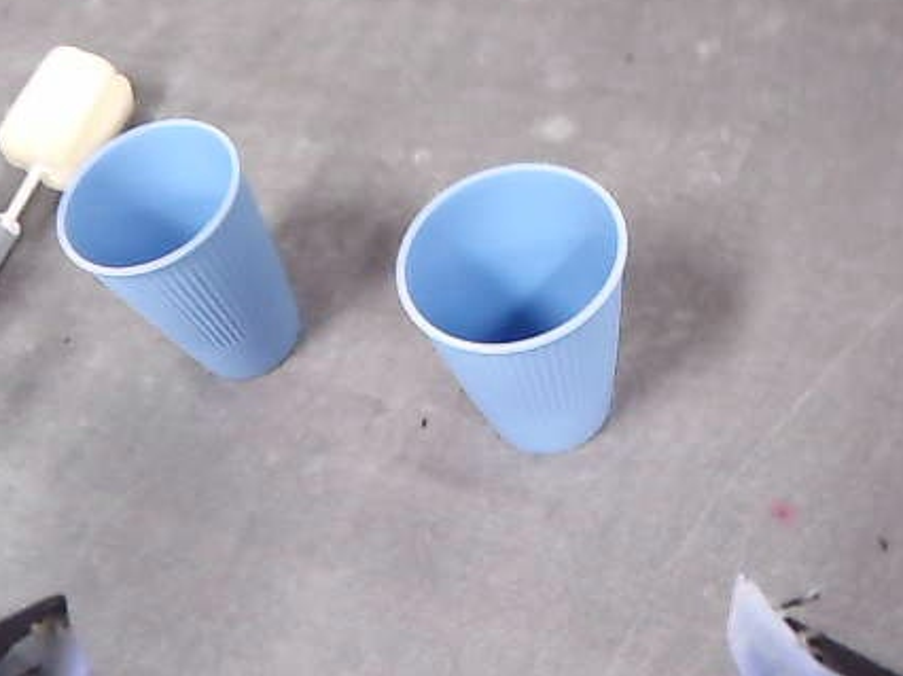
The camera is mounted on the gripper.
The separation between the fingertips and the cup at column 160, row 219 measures 14 in.
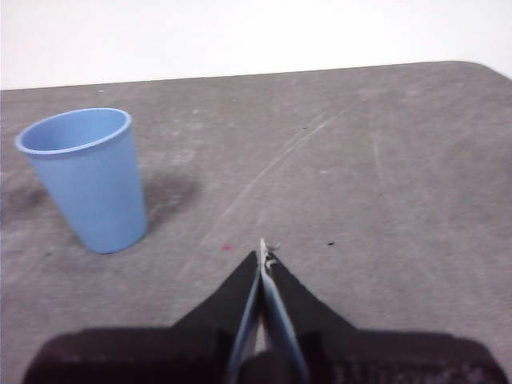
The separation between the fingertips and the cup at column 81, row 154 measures 7 in.
